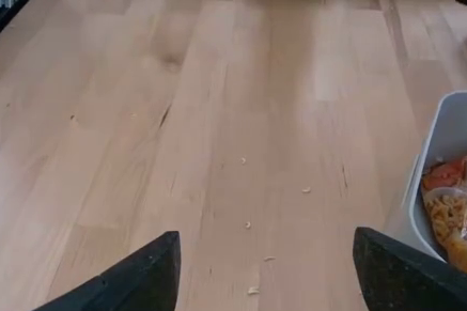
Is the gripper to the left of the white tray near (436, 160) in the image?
yes
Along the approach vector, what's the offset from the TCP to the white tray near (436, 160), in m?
roughly 0.160m
